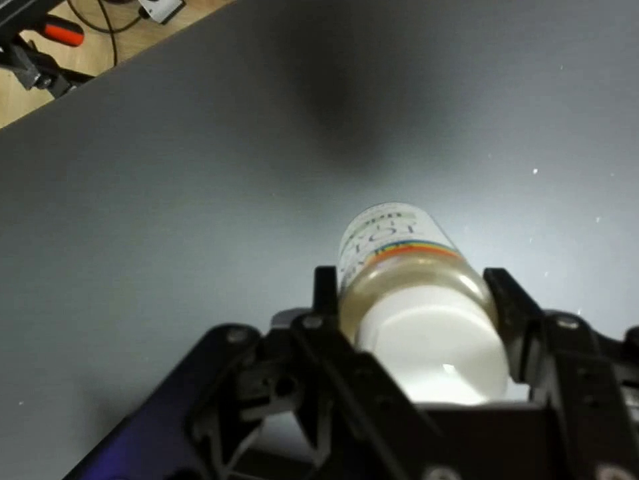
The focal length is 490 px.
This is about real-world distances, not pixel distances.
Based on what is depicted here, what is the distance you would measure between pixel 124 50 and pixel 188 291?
0.947 m

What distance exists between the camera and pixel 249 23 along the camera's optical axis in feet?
1.244

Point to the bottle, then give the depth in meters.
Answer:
[388, 234], 0.187 meters

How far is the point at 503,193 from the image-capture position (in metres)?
0.377

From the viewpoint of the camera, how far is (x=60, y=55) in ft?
3.874

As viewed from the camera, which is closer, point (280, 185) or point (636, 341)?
point (636, 341)

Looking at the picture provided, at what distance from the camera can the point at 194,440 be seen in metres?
0.086

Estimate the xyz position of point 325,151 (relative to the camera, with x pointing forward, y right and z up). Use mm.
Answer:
(389, 5, 70)

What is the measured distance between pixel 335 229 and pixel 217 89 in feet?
0.482

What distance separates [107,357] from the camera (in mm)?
445

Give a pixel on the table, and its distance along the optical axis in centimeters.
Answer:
(163,234), 41.8 centimeters

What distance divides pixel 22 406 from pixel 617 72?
58.0 centimetres

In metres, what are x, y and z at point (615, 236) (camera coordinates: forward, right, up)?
(0.372, 0.227, 0.003)

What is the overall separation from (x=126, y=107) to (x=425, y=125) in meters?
0.242

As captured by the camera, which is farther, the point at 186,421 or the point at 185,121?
the point at 185,121

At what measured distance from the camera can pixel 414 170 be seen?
0.383 m

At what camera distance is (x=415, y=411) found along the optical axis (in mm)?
85

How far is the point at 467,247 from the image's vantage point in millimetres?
388
